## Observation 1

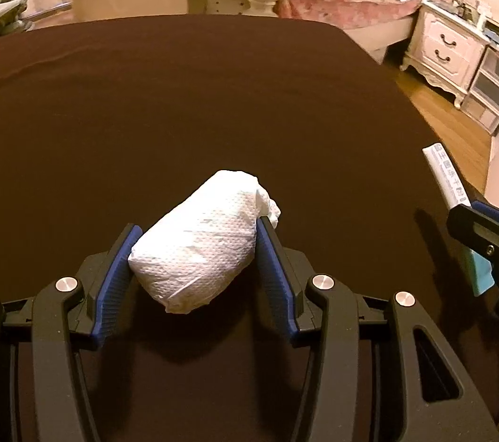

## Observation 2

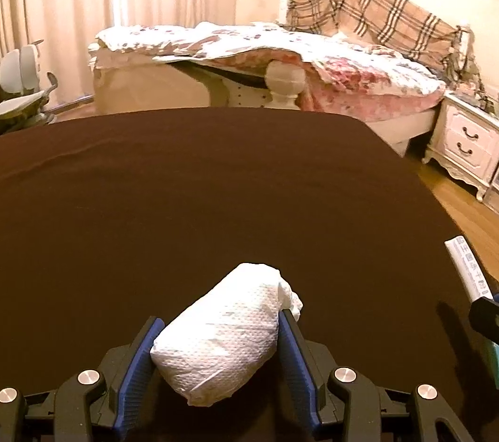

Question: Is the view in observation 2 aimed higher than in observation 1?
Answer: Yes

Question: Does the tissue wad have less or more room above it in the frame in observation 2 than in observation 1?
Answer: More

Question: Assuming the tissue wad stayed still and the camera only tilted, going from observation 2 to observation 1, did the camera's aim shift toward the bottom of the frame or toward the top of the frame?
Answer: Toward the bottom of the frame

